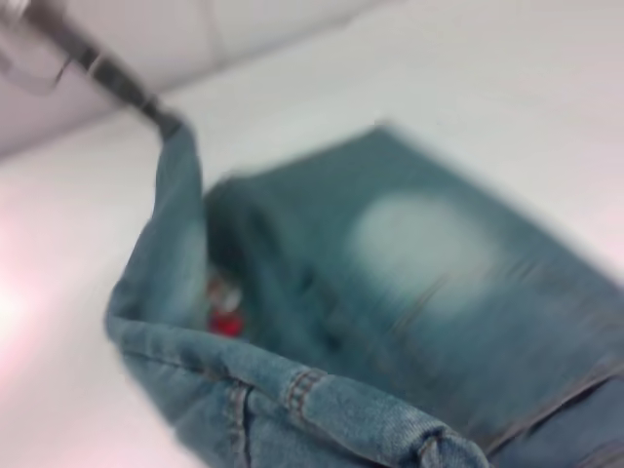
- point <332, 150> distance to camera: 61.9 cm
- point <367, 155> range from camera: 59.3 cm
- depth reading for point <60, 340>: 49.3 cm
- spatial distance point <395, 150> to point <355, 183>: 5.8 cm
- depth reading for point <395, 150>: 58.1 cm
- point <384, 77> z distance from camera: 72.8 cm
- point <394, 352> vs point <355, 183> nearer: point <394, 352>
